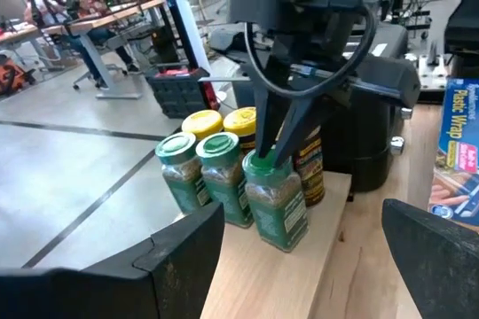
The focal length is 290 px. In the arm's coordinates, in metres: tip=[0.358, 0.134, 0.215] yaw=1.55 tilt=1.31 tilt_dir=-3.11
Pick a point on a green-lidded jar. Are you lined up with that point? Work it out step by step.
Green-lidded jar: pixel (219, 153)
Where the gripper would land if it went straight down: below the image
Gap right in the image ≈ -0.082 m
Gap up in the image ≈ 0.158 m
Image right, in the arm's axes = (cos(yaw), sin(yaw)) = (cos(1.55), sin(1.55)) = (0.021, 1.000)
Image up, in the arm's axes = (-sin(yaw), cos(yaw)) = (-1.000, 0.021)
Move = gap right × image right + gap up × image up = -0.082 × (0.021, 1.000) + 0.158 × (-1.000, 0.021) = (-0.160, -0.079) m
Goal = tip + move = (0.358, 0.134) + (-0.160, -0.079) = (0.198, 0.055) m
Distance to move = √((-0.160)² + (-0.079)²) = 0.178 m
Lined up (within 0.02 m)? 0.178 ≥ 0.02, so no
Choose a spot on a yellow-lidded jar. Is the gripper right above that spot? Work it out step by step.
Yellow-lidded jar: pixel (201, 124)
Where the gripper would land if it went straight down: below the image
Gap right in the image ≈ -0.114 m
Gap up in the image ≈ 0.221 m
Image right, in the arm's axes = (cos(yaw), sin(yaw)) = (cos(1.55), sin(1.55)) = (0.021, 1.000)
Image up, in the arm's axes = (-sin(yaw), cos(yaw)) = (-1.000, 0.021)
Move = gap right × image right + gap up × image up = -0.114 × (0.021, 1.000) + 0.221 × (-1.000, 0.021) = (-0.223, -0.109) m
Goal = tip + move = (0.358, 0.134) + (-0.223, -0.109) = (0.135, 0.025) m
Distance to move = √((-0.223)² + (-0.109)²) = 0.248 m
Lined up (within 0.02 m)? 0.248 ≥ 0.02, so no
